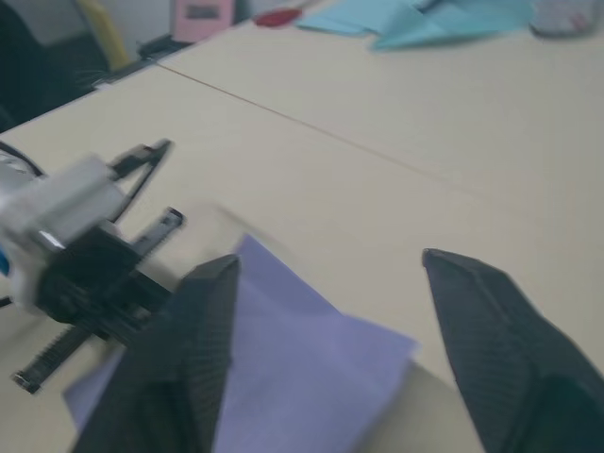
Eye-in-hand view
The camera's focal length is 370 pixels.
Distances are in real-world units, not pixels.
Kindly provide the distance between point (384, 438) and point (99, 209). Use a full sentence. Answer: Measured in 3D, the distance from point (384, 438) to point (99, 209) is 6.3 inches.
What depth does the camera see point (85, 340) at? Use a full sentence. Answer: In camera coordinates, point (85, 340) has a depth of 7.5 inches.
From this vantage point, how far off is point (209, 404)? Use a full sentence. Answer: The estimated depth of point (209, 404) from the camera is 2.8 inches.
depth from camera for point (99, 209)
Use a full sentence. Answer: The depth at point (99, 209) is 6.7 inches.
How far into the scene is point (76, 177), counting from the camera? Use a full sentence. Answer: From where the picture was taken, point (76, 177) is about 6.4 inches away.
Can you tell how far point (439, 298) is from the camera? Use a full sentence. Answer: The distance between the camera and point (439, 298) comes out to 3.6 inches.
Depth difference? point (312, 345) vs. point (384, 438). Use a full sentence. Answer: From the viewpoint, point (312, 345) is farther than point (384, 438) by approximately 1.8 inches.
